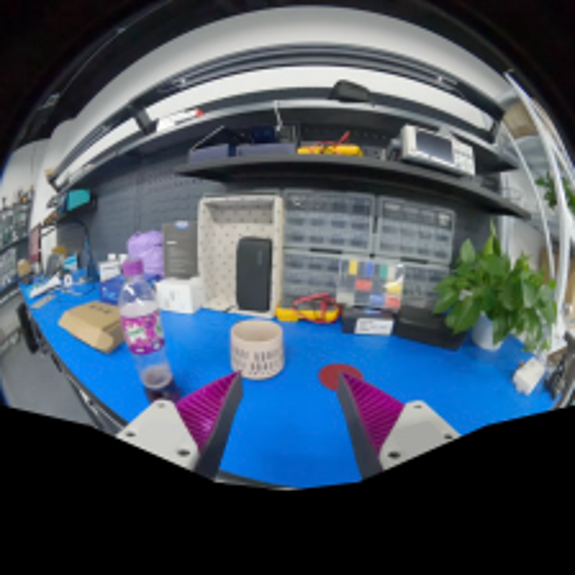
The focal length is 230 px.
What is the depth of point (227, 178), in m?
0.807
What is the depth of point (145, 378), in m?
0.253
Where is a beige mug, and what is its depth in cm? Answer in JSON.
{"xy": [255, 345], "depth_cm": 35.8}
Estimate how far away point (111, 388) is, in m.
0.284
